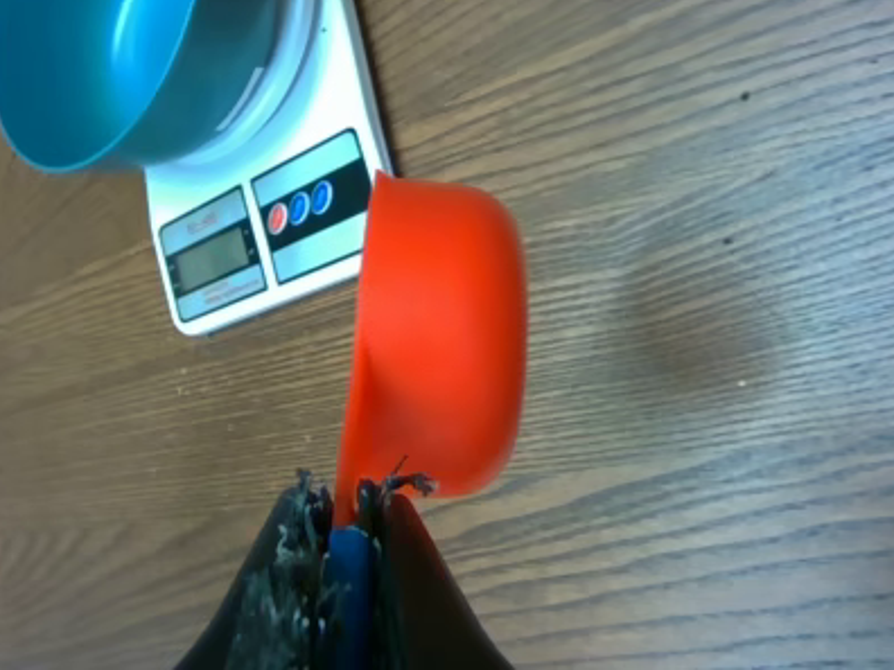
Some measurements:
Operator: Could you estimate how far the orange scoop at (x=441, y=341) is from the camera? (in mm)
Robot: 109
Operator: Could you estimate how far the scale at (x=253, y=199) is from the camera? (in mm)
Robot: 366
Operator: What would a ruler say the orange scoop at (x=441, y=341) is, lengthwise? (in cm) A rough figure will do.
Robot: 5
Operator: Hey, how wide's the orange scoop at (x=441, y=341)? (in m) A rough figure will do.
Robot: 0.03
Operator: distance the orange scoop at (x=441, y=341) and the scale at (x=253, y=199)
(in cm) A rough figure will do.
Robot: 27
